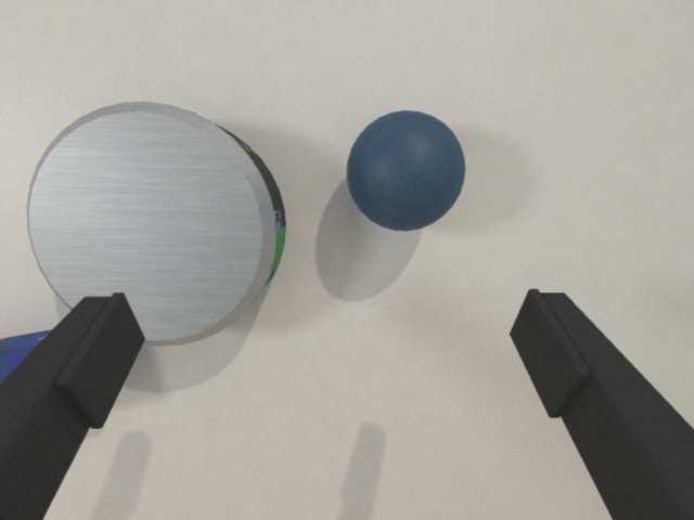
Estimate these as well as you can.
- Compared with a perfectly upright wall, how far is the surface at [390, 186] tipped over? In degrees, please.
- 65 deg
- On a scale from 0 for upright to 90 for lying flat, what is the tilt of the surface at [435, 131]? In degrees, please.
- 48 deg
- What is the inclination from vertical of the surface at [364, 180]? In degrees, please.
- 41 deg
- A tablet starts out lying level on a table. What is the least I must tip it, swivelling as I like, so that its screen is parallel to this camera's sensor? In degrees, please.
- 10 deg
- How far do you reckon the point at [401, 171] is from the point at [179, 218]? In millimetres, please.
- 75 mm
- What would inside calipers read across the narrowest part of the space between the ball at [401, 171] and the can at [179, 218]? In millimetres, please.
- 27 mm
